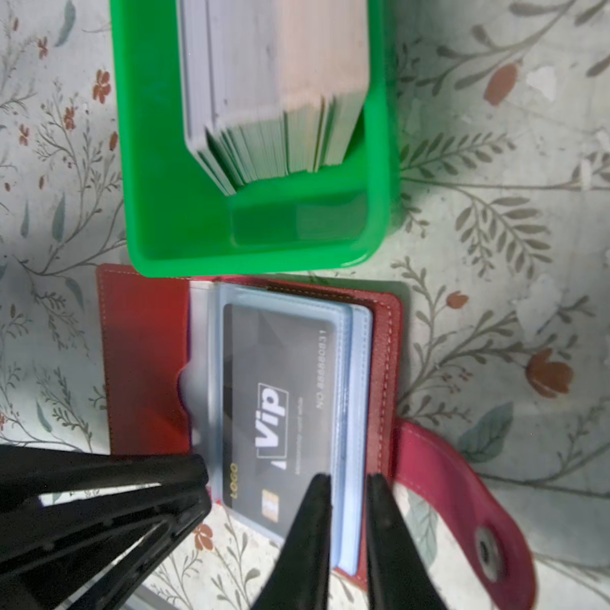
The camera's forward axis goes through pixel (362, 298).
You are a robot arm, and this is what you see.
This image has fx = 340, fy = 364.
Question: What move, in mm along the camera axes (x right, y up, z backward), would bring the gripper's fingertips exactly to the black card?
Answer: -25, 33, -35

